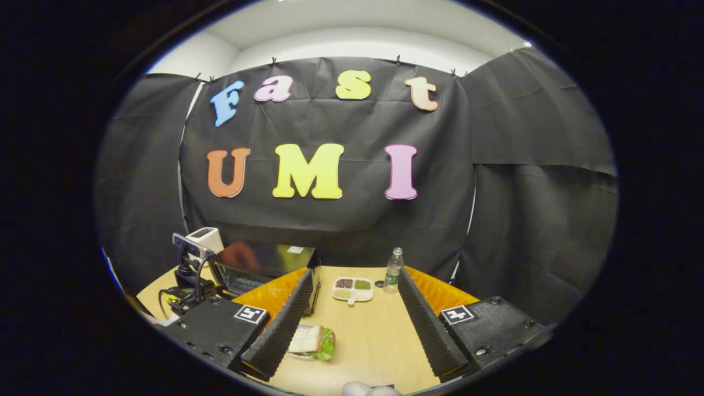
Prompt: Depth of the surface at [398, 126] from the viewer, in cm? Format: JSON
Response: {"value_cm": 76.3}

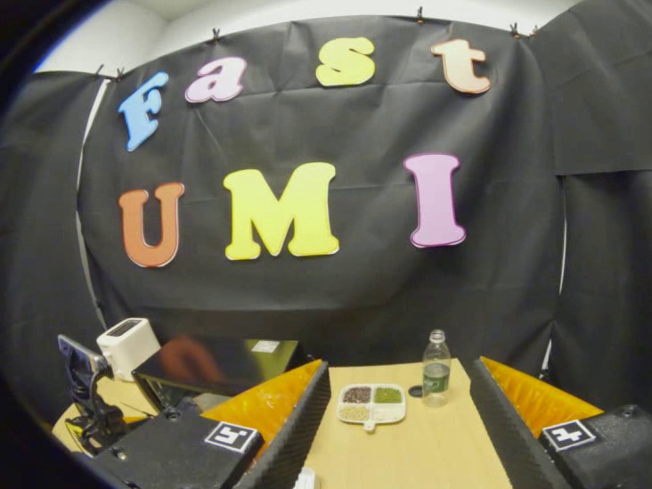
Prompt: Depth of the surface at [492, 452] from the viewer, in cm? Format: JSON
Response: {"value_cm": 31.3}

